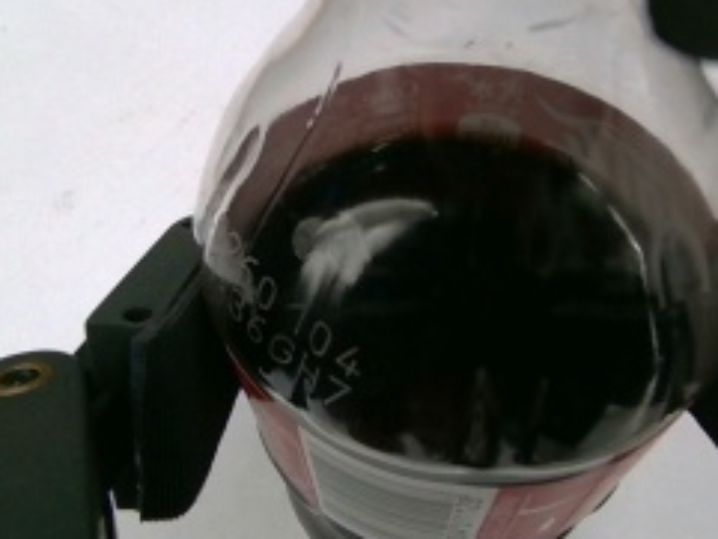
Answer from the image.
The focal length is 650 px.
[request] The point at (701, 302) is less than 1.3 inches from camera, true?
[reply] No
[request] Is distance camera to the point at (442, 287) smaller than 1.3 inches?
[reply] No
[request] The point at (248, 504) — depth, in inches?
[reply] 7.7 inches
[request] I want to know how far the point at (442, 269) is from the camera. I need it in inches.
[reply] 2.6 inches
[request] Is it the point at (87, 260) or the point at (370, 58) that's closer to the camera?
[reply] The point at (370, 58)
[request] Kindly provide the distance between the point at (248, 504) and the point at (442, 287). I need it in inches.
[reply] 6.0 inches
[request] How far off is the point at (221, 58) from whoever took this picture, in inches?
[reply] 12.0 inches
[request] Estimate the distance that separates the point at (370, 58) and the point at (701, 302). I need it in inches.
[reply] 1.9 inches
